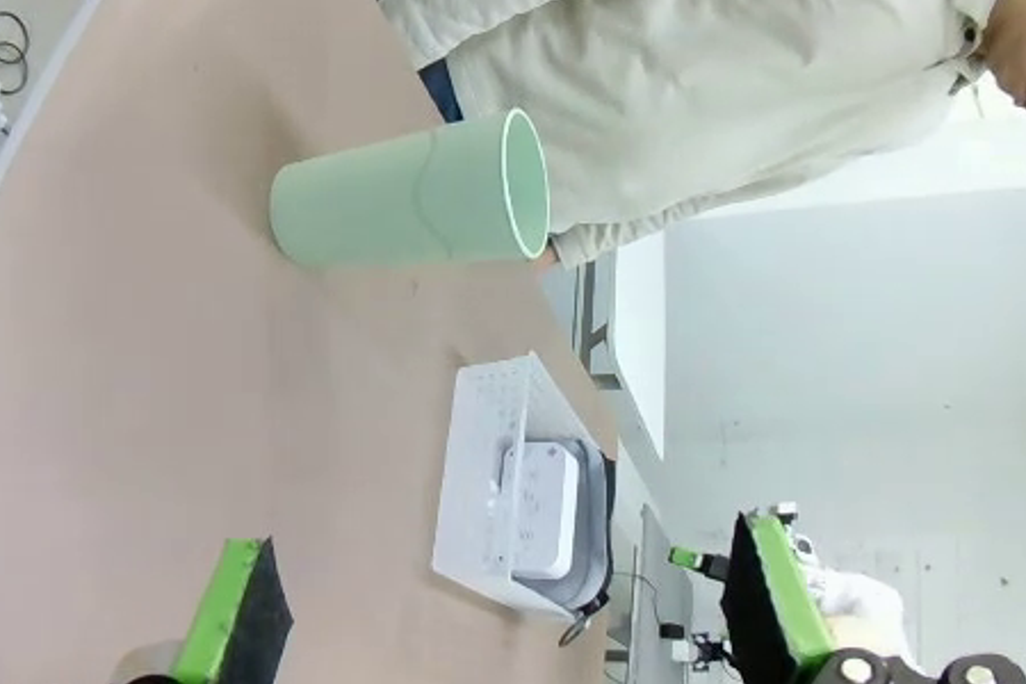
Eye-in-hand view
- Roughly how far is the basket near (475, 445) from the cup near (409, 192) in the actual scene?
- 12.7 inches
- Which has the larger depth value, the basket or the cup?
- the basket
- Give me a length estimate for the cup.
- 6.9 inches
